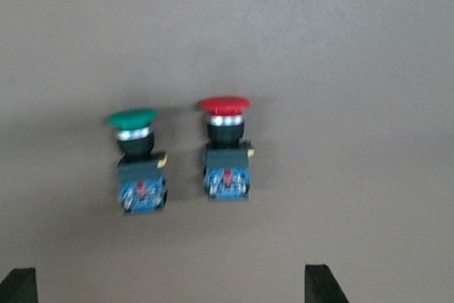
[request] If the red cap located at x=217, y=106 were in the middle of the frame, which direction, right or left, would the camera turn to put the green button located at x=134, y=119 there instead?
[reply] left
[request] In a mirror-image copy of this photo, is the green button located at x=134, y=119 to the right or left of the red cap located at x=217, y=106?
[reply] right
